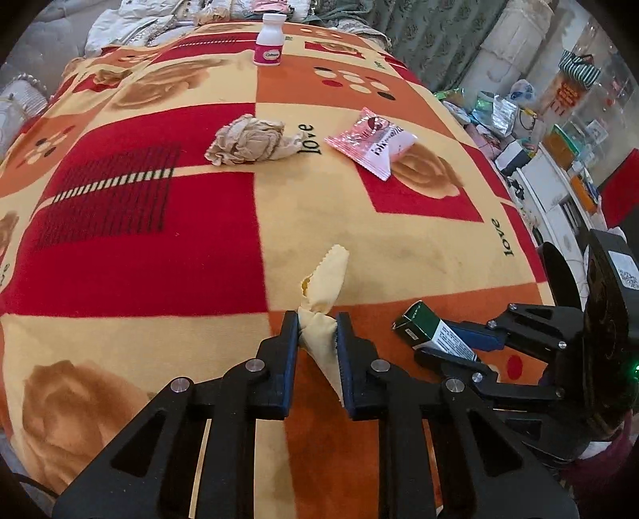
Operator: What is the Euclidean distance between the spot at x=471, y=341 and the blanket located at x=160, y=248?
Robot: ~9.0 inches
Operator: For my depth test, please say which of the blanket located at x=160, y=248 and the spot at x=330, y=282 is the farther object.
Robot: the blanket located at x=160, y=248
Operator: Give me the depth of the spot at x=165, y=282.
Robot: ~5.5 inches
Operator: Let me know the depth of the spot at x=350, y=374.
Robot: ~2.9 inches
